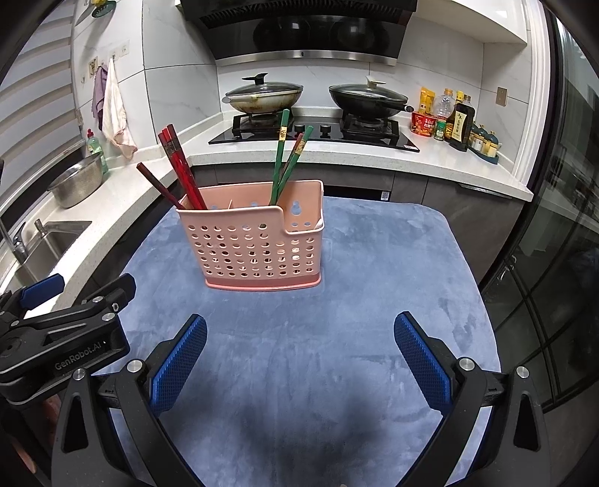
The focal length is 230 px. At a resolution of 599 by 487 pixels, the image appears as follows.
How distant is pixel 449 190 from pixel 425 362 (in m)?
0.785

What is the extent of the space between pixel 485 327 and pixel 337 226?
1.110 feet

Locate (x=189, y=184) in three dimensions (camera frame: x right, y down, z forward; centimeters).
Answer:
(-15.3, -9.2, 28.3)

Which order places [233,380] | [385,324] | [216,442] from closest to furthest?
[216,442] → [233,380] → [385,324]

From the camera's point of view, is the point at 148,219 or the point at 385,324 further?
the point at 148,219

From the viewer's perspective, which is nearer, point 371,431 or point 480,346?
point 371,431

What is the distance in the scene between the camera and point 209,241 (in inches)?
11.29

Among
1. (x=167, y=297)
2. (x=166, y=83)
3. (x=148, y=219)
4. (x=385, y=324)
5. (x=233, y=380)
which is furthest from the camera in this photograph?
(x=166, y=83)

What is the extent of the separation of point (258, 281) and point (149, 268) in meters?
0.236

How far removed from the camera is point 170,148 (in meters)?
0.252

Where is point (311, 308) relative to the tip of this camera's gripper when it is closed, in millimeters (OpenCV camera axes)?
(13, 45, 197)

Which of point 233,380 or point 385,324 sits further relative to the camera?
point 385,324

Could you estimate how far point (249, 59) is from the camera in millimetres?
826

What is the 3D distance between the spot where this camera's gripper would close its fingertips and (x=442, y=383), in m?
0.085

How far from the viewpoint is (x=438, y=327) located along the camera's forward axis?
0.290m

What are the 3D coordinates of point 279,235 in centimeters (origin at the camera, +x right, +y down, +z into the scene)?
(-2.7, -2.0, 28.1)

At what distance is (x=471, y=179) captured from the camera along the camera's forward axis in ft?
1.970

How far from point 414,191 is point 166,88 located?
0.985m

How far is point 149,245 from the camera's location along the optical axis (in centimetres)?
42.8

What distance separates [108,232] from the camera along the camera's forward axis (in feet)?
1.258

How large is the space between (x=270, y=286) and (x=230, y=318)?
7.8 cm

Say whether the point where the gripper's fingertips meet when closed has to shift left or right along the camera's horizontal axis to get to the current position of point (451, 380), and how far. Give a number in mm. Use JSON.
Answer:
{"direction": "right", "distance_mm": 49}

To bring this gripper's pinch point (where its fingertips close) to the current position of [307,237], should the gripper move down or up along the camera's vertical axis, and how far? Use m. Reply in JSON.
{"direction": "up", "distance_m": 0.055}

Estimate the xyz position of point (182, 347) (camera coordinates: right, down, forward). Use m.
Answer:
(-0.046, 0.037, 0.077)

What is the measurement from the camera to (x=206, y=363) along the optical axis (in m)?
0.264

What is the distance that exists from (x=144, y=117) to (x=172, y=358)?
888 mm

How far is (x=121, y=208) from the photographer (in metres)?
0.445
